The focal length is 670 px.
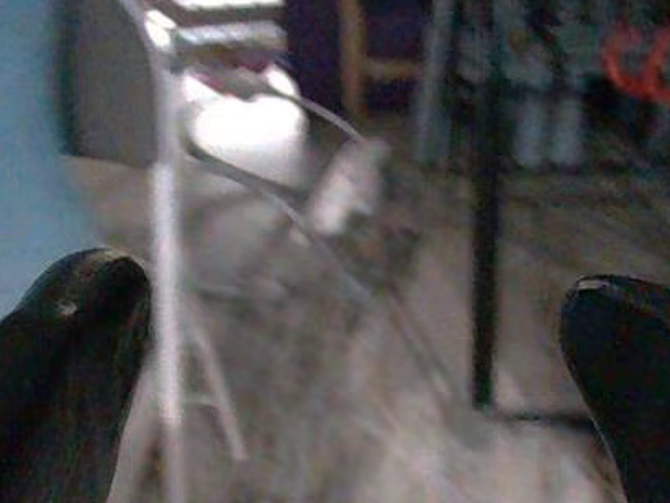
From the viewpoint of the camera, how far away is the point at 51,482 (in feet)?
0.22

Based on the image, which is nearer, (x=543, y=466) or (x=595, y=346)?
(x=595, y=346)

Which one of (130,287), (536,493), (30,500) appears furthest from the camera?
(536,493)

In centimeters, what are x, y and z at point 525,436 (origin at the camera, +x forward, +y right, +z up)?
(98.0, 28.0, -27.4)

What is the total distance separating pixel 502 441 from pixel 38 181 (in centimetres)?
72.8

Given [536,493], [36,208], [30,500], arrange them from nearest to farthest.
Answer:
[30,500] → [36,208] → [536,493]

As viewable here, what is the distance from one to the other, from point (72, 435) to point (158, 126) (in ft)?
1.81

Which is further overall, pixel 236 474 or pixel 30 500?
pixel 236 474

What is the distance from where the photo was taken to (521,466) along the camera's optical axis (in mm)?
940

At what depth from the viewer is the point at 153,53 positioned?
1.929 feet

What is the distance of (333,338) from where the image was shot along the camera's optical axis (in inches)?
45.21

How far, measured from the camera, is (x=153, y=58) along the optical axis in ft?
1.93

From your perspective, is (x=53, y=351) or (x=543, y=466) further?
(x=543, y=466)

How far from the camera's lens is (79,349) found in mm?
73

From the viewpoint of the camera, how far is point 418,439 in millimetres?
978

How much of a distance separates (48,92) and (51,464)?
0.58 meters

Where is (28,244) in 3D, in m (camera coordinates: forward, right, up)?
(0.568, -0.266, 0.005)

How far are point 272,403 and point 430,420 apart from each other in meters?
0.24

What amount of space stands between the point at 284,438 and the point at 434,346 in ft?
1.01

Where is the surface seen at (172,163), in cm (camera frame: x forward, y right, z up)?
(60.3, -14.8, 8.0)

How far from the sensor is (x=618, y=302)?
0.09 m

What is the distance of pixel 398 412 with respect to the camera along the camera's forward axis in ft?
3.35

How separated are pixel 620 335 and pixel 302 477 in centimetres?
90.0
